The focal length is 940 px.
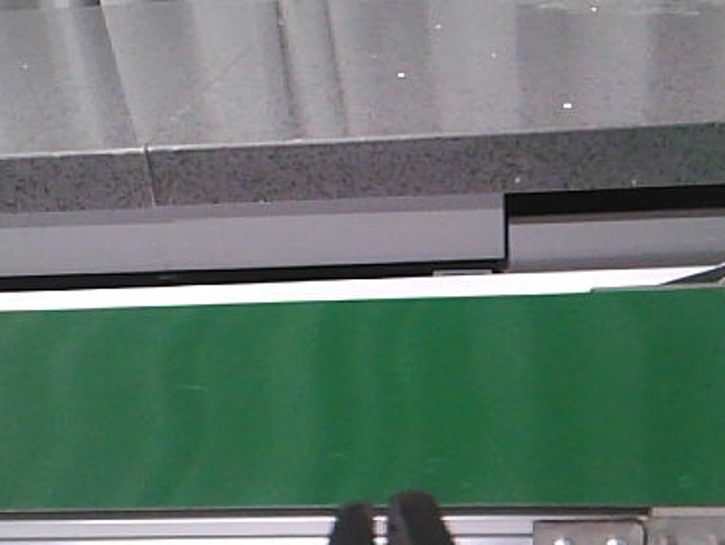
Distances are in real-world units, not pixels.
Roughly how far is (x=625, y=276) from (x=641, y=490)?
30.8 centimetres

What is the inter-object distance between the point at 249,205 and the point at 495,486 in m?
0.350

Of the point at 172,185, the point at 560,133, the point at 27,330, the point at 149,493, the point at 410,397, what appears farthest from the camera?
the point at 172,185

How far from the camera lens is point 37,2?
121.3 centimetres

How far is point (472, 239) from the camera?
0.600 metres

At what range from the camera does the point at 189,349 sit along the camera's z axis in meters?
0.403

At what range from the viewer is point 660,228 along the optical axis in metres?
0.578

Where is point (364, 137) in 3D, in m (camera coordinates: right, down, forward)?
(0.001, -0.081, 0.572)

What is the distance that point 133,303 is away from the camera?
60.9 cm

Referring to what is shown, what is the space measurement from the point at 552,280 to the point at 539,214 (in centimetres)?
4.2

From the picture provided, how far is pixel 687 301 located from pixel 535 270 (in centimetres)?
20.8

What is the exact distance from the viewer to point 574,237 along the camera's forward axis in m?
0.588

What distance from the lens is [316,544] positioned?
0.985ft

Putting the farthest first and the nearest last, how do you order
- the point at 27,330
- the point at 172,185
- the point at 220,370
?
the point at 172,185 → the point at 27,330 → the point at 220,370

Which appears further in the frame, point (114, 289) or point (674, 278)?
point (114, 289)

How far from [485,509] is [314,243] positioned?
1.134 feet

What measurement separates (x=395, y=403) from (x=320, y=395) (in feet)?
0.100

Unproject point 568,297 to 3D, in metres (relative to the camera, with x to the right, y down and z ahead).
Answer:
(0.090, 0.011, 0.408)

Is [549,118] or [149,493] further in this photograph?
[549,118]

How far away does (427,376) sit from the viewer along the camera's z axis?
363 mm

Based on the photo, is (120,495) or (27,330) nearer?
(120,495)

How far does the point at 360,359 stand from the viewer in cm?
38.1

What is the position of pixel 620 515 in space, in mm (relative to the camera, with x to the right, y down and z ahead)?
(78, 73, 279)
